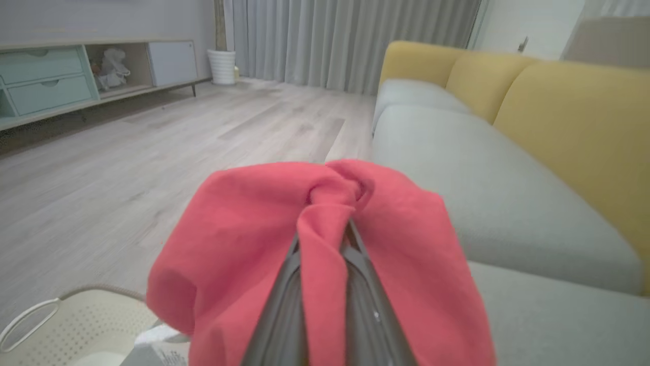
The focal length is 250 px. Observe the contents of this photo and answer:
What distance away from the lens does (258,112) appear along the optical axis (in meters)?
2.164

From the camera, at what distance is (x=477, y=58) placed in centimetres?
174.2

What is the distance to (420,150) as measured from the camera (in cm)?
75.4

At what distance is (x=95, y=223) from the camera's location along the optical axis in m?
0.847

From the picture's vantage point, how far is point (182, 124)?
1724 mm

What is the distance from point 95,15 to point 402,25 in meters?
3.004

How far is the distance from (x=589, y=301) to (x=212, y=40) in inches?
144.58

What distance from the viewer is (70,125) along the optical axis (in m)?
1.546

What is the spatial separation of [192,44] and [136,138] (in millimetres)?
1215

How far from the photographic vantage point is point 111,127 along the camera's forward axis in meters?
1.574

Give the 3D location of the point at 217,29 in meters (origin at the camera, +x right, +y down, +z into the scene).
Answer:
(-1.217, -1.862, 2.730)

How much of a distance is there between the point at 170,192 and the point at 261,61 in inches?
120.68

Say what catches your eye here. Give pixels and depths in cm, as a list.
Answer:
- wooden floor [152,152]: 133.7 cm
- pale perforated basket [76,320]: 49.0 cm

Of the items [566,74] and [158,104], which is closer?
[566,74]

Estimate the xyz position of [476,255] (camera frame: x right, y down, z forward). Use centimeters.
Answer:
(29.5, 12.0, 47.8)

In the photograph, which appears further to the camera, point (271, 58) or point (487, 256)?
point (271, 58)

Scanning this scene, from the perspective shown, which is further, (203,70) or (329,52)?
(329,52)

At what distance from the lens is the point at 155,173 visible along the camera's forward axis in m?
1.165
